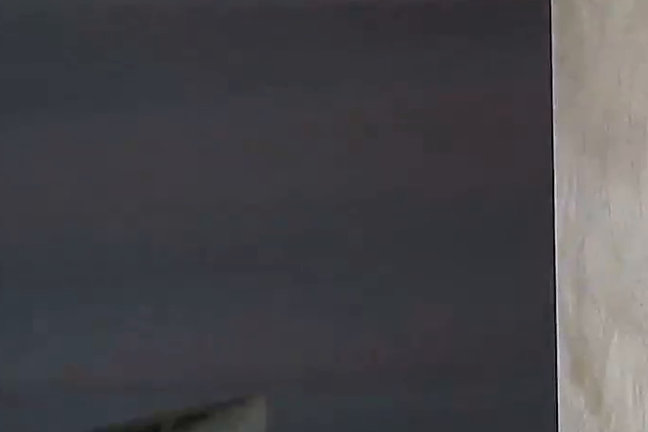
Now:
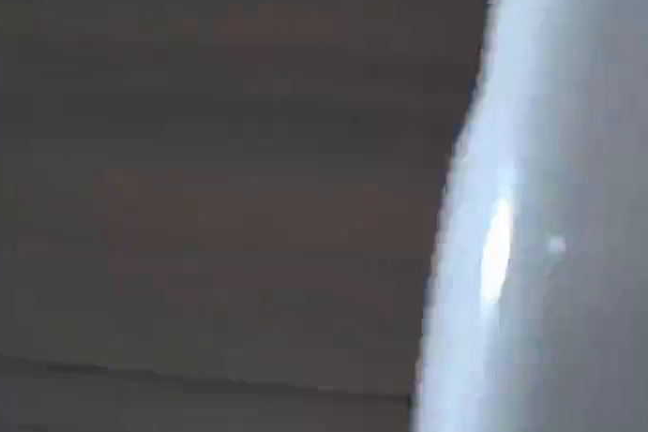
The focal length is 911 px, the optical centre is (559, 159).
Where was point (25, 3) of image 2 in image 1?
out of view
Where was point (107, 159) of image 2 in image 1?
out of view
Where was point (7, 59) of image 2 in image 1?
out of view
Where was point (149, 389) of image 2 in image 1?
out of view
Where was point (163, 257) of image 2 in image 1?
out of view
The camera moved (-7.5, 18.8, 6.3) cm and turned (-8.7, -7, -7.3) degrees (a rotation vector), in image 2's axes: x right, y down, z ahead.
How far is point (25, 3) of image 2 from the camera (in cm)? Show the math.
Match in image 1: out of view, so can't triangulate
Depth by eye: about 109.3 cm
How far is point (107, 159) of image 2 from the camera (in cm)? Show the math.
Match in image 1: out of view, so can't triangulate
Depth by eye: about 115.3 cm
